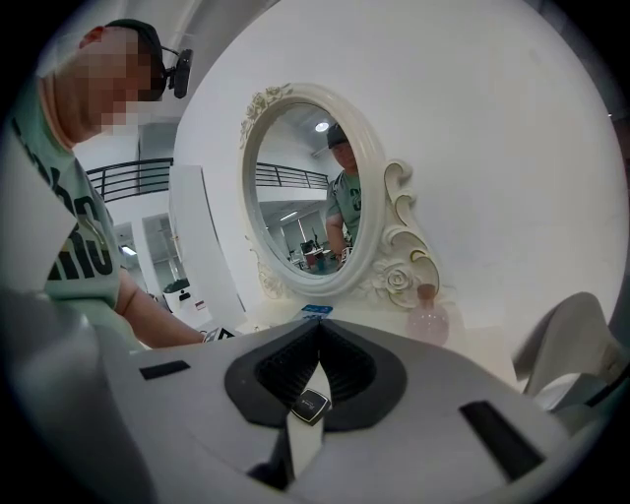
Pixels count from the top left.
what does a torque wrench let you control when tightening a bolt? how much torque is applied
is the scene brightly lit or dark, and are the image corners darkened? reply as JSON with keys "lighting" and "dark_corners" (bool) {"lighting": "bright", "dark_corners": true}
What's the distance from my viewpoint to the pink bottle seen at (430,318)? 194 millimetres.
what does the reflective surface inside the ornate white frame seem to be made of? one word glass
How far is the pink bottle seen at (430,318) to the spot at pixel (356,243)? Estimated: 206 millimetres.
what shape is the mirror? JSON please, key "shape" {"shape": "oval"}
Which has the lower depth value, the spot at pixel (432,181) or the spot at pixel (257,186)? The nearer one is the spot at pixel (432,181).
